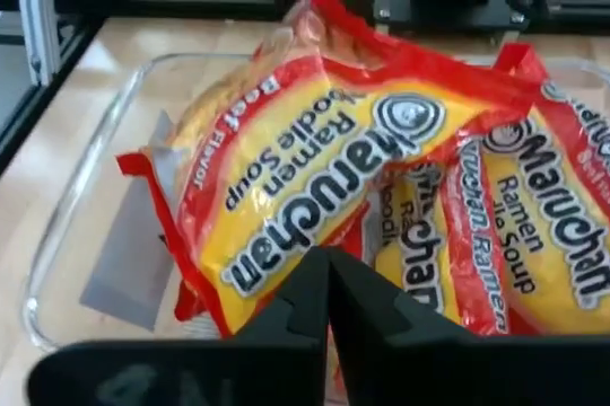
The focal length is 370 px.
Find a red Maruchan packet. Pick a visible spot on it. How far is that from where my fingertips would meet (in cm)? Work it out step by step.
Where the fingertips would meet: pixel (327, 265), depth ≈ 10.9 cm
Red Maruchan packet: pixel (346, 100), depth ≈ 13.0 cm
Forward = object depth - fingertip depth = 13.0 - 10.9 = 2.1 cm
Right of the fingertips ≈ 0.9 cm
Down from the fingertips ≈ -5.5 cm
Total distance = √(forward² + right² + down²) = √(2.1² + 0.9² + (-5.5)²) = 6.0 cm
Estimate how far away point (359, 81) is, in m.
0.137
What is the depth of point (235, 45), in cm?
35.1
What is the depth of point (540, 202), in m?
0.155
